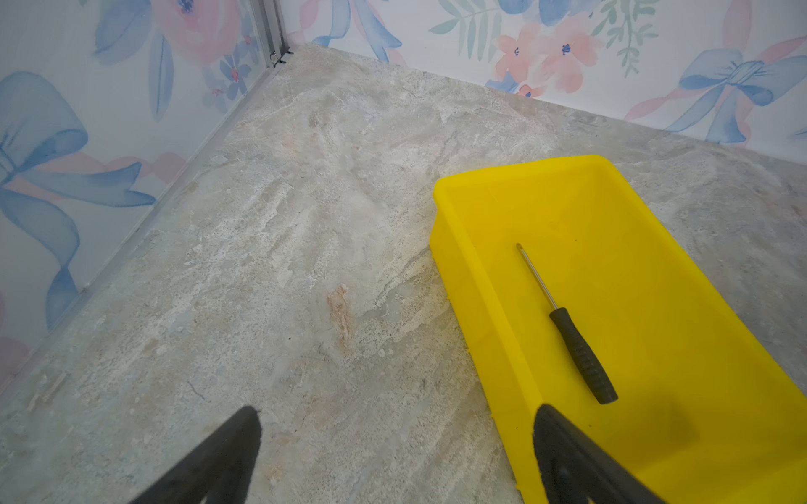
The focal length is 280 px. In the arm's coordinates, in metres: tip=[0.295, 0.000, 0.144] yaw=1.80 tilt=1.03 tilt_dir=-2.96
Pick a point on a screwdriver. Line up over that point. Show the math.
Screwdriver: at (581, 352)
Spot straight below the gripper: (378, 437)
Error right in the picture: about 0.166 m
Error up in the picture: about 0.056 m
Picture right, in the arm's axes = (cos(yaw), sin(yaw)) = (cos(1.80), sin(1.80)) = (-0.227, 0.974)
Picture up, in the arm's axes = (-sin(yaw), cos(yaw)) = (-0.974, -0.227)
Move = error right * picture right + error up * picture up = 0.166 * (-0.227, 0.974) + 0.056 * (-0.974, -0.227) = (-0.092, 0.149) m
Target = tip + move = (0.295, 0.000) + (-0.092, 0.149) = (0.203, 0.149) m
Length of the move = sqrt((-0.092)^2 + 0.149^2) = 0.175 m
Lined up already (within 0.02 m)? 0.175 >= 0.02, so no
